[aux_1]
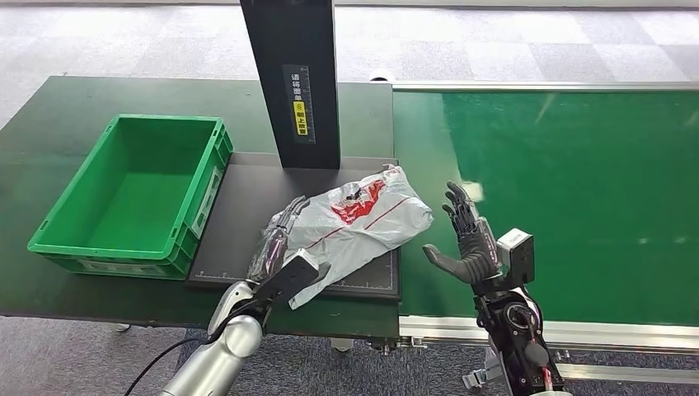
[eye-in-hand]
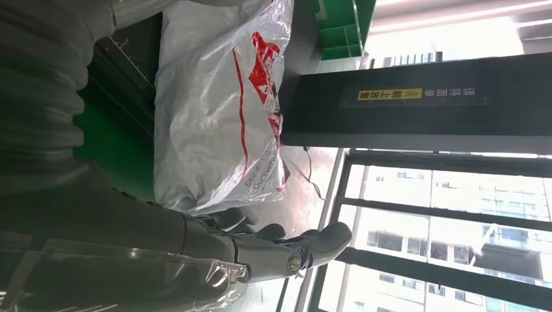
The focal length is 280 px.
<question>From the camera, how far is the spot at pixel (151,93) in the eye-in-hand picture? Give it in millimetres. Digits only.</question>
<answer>250</answer>
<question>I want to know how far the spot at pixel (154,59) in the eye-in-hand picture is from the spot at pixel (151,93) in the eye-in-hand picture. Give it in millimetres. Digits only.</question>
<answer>30</answer>
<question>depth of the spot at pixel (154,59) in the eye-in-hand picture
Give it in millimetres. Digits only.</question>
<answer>248</answer>
